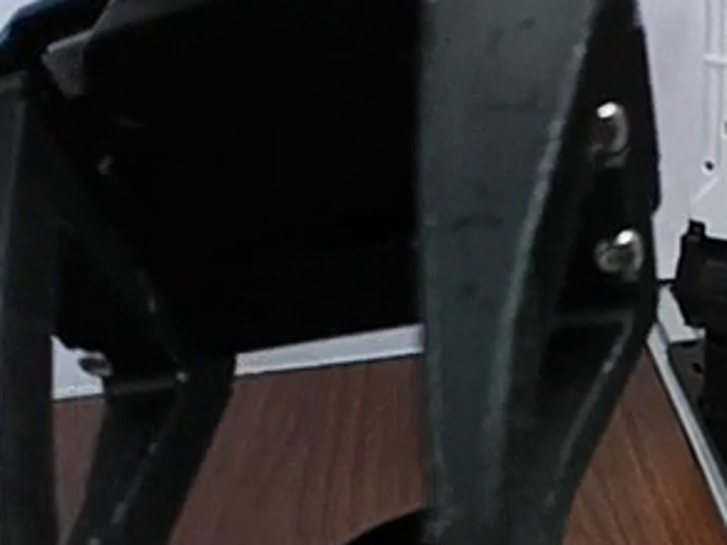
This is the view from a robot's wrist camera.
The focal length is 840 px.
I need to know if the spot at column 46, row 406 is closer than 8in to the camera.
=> Yes
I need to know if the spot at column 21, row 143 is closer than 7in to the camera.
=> Yes
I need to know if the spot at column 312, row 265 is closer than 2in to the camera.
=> No
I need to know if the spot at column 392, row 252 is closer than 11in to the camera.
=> Yes
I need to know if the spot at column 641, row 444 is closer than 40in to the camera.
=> Yes
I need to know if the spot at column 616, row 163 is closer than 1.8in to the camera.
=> No
